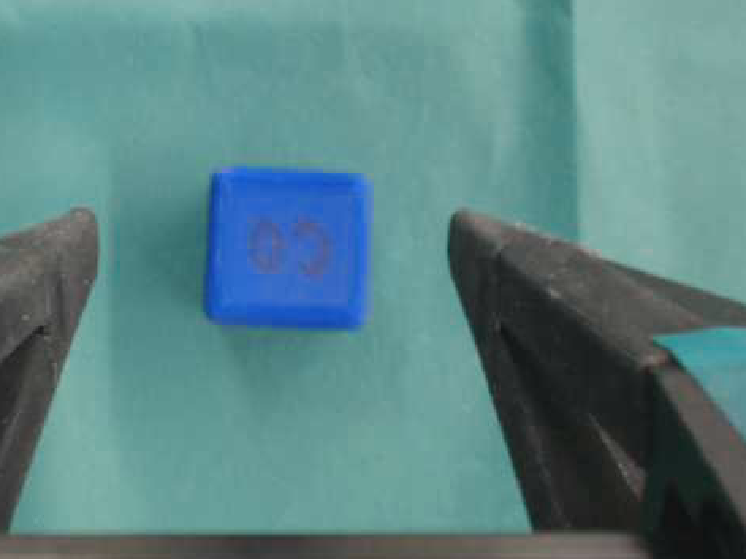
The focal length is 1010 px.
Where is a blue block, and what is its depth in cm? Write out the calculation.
Pixel: (289, 230)
Endpoints: (209, 245), (366, 252)
Apparent size = √((366 - 209)² + (252 - 245)²) = 157 px
Actual size ≈ 3.8 cm
Distance = focal length × actual size / apparent size = 1010 × 3.8 / 157 = 24.4 cm
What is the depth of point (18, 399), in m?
0.135
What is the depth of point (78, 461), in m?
0.277
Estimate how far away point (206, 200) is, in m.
0.285
